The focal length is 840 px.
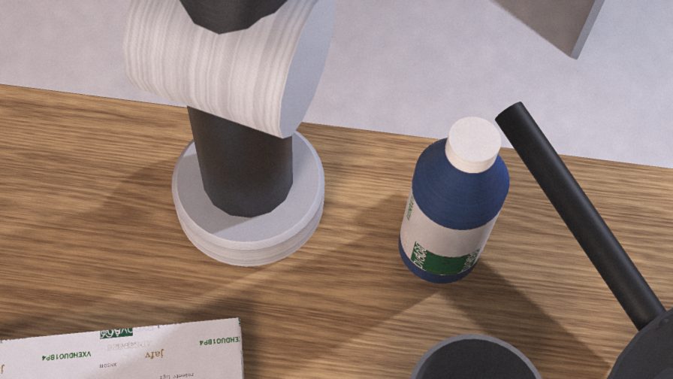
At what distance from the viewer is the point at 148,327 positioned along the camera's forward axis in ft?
1.814

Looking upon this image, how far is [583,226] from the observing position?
1.810ft

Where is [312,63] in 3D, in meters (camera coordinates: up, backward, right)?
(0.068, -0.454, -0.013)

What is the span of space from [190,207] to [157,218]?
0.046 meters

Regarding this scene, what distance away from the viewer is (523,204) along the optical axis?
2.040ft

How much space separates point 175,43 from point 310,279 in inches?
8.80

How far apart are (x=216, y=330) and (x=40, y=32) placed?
111.5 cm

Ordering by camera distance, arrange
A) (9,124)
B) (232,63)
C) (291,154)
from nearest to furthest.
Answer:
(232,63) → (291,154) → (9,124)

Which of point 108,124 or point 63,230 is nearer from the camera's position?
point 63,230

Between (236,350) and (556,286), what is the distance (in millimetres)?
226

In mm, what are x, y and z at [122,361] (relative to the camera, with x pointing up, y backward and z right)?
(-110, -541, -138)

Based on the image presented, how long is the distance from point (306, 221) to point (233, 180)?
69 mm

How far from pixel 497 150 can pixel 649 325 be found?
0.530ft

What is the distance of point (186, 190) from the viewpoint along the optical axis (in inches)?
22.73

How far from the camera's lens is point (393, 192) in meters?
0.623

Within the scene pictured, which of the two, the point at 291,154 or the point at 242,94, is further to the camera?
the point at 291,154

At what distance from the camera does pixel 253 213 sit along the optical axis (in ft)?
1.852

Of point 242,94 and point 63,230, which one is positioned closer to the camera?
point 242,94

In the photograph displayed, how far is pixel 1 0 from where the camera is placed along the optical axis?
5.041 ft

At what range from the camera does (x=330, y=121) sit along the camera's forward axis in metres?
1.435

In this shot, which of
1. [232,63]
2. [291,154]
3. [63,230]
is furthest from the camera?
[63,230]

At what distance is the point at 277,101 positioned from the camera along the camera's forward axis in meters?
0.417

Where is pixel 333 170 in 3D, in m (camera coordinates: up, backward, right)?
(0.014, -0.630, -0.002)
